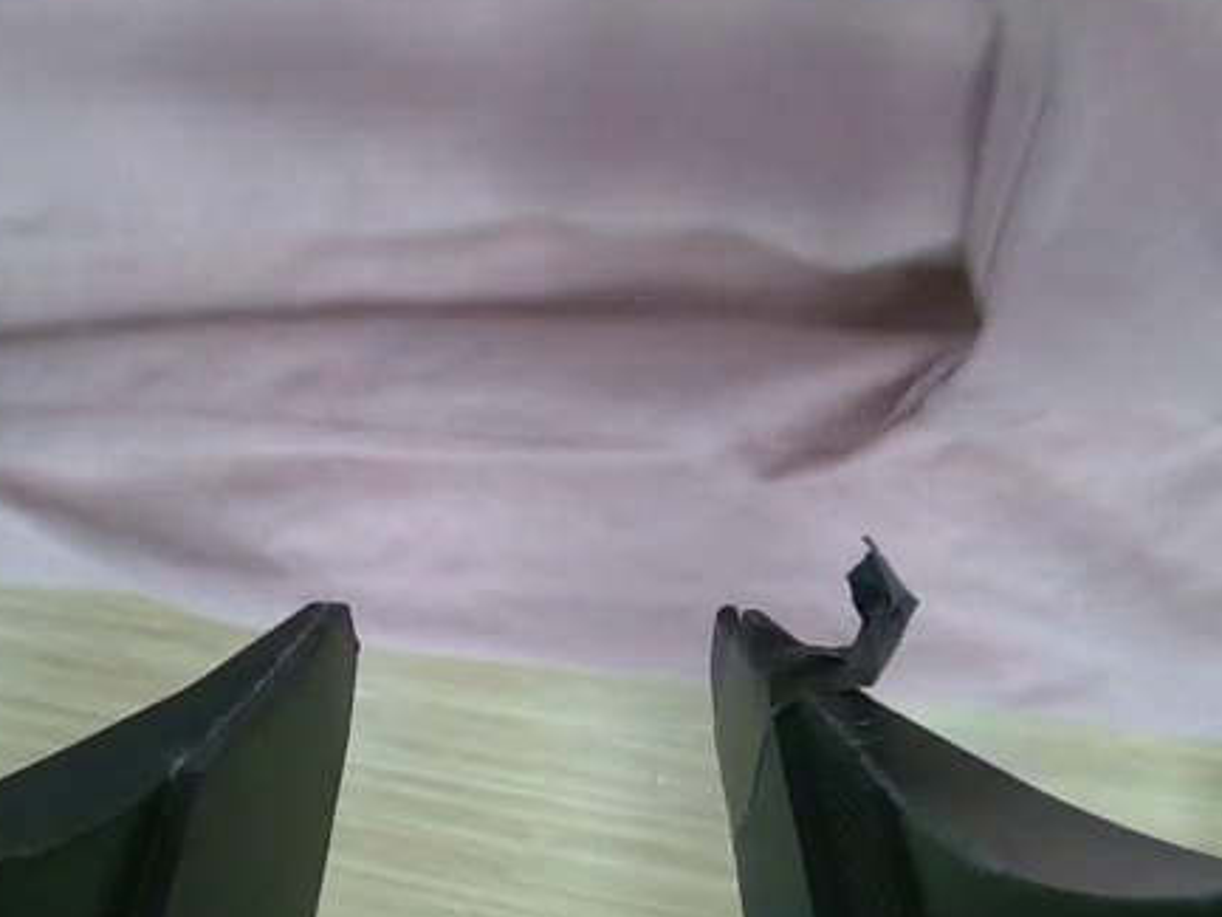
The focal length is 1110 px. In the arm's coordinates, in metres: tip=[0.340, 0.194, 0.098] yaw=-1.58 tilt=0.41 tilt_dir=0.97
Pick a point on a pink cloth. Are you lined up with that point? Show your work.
Pink cloth: pixel (427, 224)
Where the gripper would land: (678, 356)
Error right in the image ≈ -0.050 m
Error up in the image ≈ 0.019 m
Image right, in the arm's axes = (cos(yaw), sin(yaw)) = (cos(-1.58), sin(-1.58)) = (-0.009, -1.000)
Image up, in the arm's axes = (-sin(yaw), cos(yaw)) = (1.000, -0.009)
Move = error right × image right + error up × image up = -0.050 × (-0.009, -1.000) + 0.019 × (1.000, -0.009) = (0.019, 0.050) m
Goal = tip + move = (0.340, 0.194) + (0.019, 0.050) = (0.359, 0.244) m
Length of the move = √(0.019² + 0.050²) = 0.053 m
Lined up (within 0.02 m)? 0.053 ≥ 0.02, so no
